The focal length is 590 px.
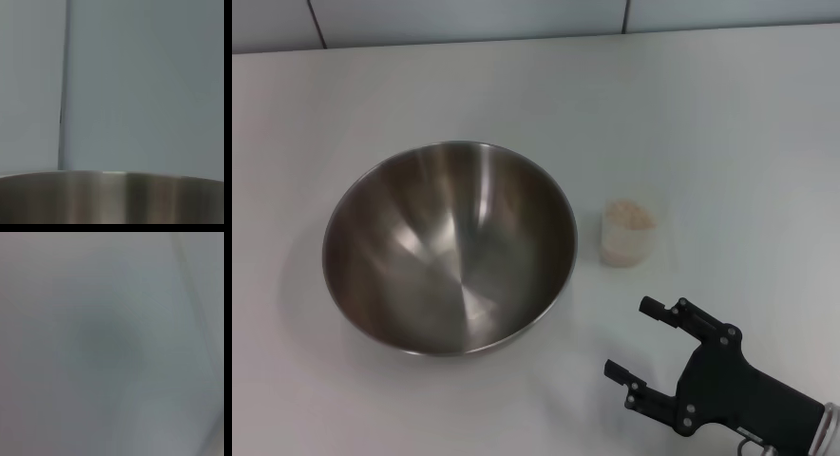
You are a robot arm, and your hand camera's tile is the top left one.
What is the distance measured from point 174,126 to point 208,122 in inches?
2.31

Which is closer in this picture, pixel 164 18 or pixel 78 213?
pixel 78 213

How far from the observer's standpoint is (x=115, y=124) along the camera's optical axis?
3.029ft

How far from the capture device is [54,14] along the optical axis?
3.141 feet

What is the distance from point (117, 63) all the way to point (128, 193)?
0.472 metres

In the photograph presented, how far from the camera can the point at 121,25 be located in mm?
899

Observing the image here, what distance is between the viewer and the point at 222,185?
0.438 metres

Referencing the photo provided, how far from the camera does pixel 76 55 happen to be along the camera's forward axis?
0.978 m

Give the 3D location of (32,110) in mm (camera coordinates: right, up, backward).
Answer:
(-129, 3, -957)

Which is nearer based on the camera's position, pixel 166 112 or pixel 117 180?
pixel 117 180

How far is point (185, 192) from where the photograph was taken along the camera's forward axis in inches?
17.76

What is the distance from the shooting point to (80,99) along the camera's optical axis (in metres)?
0.977

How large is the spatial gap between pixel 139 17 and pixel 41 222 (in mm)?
503

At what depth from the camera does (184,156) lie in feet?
2.722

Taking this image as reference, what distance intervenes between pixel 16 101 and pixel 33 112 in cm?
4.0

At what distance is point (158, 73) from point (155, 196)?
1.367ft

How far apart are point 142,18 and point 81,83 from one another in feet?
0.550

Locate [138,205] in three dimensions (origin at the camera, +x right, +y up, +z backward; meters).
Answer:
(0.020, -0.070, -0.455)

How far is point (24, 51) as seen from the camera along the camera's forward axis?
92.9cm

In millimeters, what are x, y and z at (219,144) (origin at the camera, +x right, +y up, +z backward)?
(140, -42, -786)
